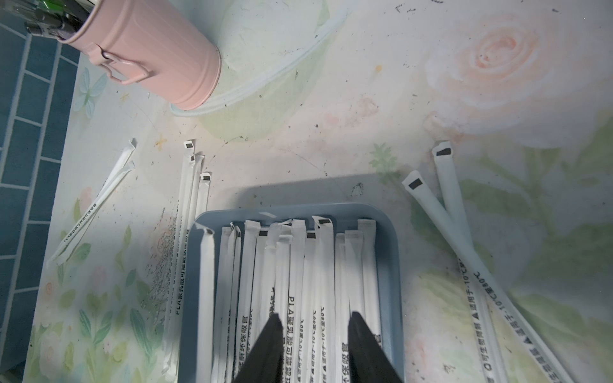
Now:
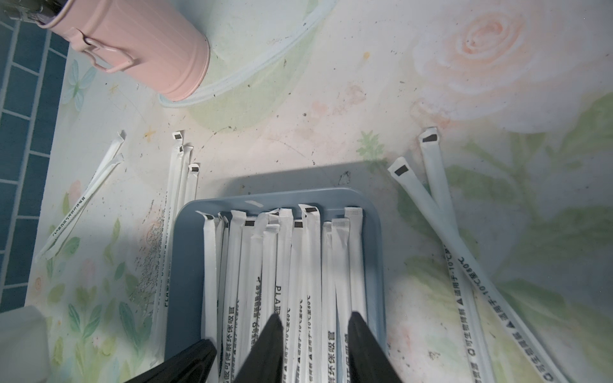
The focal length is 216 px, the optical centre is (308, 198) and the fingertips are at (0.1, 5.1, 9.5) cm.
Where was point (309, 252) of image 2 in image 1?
[322, 263]
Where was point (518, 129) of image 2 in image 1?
[533, 144]
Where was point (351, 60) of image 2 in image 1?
[363, 73]
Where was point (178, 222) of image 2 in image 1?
[191, 231]
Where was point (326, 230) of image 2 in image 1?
[340, 242]
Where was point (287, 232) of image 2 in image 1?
[300, 243]
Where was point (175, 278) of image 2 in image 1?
[187, 286]
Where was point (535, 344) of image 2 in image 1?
[553, 360]
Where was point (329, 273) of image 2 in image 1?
[342, 284]
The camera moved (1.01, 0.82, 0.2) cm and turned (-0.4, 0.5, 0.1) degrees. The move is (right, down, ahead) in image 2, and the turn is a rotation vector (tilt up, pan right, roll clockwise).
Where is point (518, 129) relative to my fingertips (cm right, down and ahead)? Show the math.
Same point in image 1: (533, 144)
Lens distortion: small
With the camera's turn undone = (533, 144) rotated by (0.4, -0.5, -0.1) degrees = (529, 142)
Shift in y = 142 - 129 = 13 px
Pixels from centre = 142 - 198 = -56 px
Depth = (focal length × move down - pixels from centre × move ahead) / shift = (216 × 0.82 - (-56) × 0.2) / 13 = (177.12 - (-11.2)) / 13 = 188.32 / 13 = 14.5 cm
Right of the camera ≈ 14.1 cm
Down from the camera ≈ -4.3 cm
From the fingertips = (right, down, depth) - fingertips = (14.1, -4.3, 14.5) - (0.1, 5.1, 9.5) = (14.0, -9.4, 5.0) cm
Would closing now pinch that exact spot? no
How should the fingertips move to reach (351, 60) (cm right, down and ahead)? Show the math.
Same point in image 1: (363, 73)
Lens distortion: small, but non-square pixels can throw off triangulation
Depth ≈ 20.4 cm
Right of the camera ≈ 4.0 cm
Down from the camera ≈ -12.1 cm
From the fingertips = (right, down, depth) - fingertips = (4.0, -12.1, 20.4) - (0.1, 5.1, 9.5) = (3.9, -17.2, 10.9) cm
Would closing now pinch that exact spot? no
